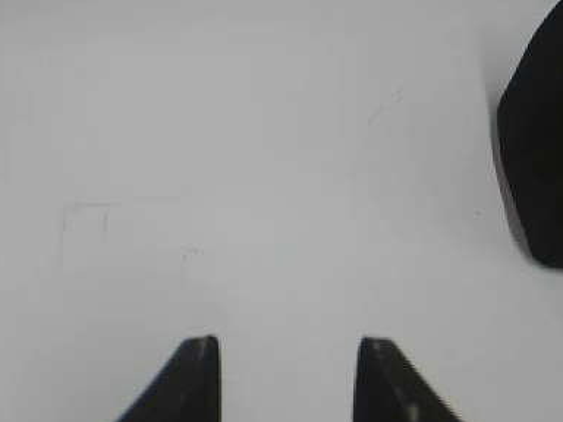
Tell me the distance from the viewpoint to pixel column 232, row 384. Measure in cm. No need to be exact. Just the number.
29
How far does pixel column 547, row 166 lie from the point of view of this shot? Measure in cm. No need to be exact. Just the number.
35
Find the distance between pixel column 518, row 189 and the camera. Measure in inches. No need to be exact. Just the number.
15
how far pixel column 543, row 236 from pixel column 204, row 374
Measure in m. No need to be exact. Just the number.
0.29
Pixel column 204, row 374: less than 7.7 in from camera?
Yes
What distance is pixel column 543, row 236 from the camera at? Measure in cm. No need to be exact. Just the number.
35
